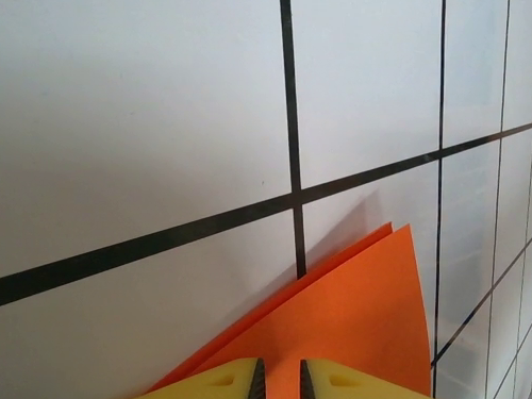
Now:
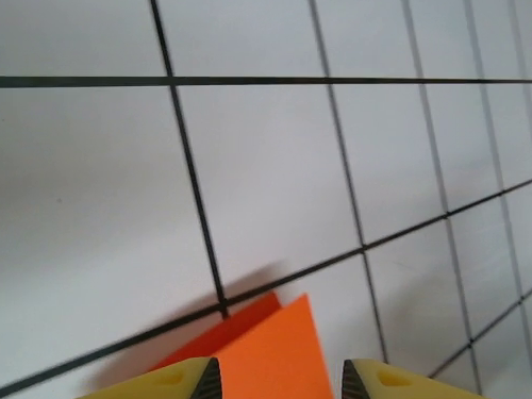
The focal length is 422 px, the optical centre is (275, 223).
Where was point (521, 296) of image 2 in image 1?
[526, 242]
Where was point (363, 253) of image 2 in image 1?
[440, 158]
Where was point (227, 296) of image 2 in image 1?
[304, 183]
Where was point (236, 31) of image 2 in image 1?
out of view
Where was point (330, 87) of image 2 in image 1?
out of view
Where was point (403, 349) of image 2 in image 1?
[450, 290]
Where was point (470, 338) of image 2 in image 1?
[493, 285]
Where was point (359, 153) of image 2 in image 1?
[454, 16]
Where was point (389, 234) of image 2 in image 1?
[461, 141]
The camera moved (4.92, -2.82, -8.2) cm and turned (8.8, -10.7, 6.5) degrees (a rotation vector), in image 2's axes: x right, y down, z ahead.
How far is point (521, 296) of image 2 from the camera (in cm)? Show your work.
Match in image 1: (526, 242)
Lens distortion: small
Without the rotation = (526, 242) rotated by (-8.8, 10.7, -6.5) degrees = (657, 277)
Parallax in x = 657 - 521 = 136 px
Pixels from centre = 657 - 275 = 382 px
Depth = (focal length × move right - pixels from centre × move ahead) / parallax = (422 × 4.92 - 382 × (-8.2)) / 136 = (2076.24 - (-3132.4)) / 136 = 5208.64 / 136 = 38.3 cm
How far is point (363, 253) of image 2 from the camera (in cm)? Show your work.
Match in image 1: (440, 158)
Lens distortion: small
Without the rotation = (440, 158) rotated by (-8.8, 10.7, -6.5) degrees = (530, 196)
Parallax in x = 530 - 363 = 167 px
Pixels from centre = 530 - 275 = 255 px
Depth = (focal length × move right - pixels from centre × move ahead) / parallax = (422 × 4.92 - 255 × (-8.2)) / 167 = (2076.24 - (-2091)) / 167 = 4167.24 / 167 = 25.0 cm
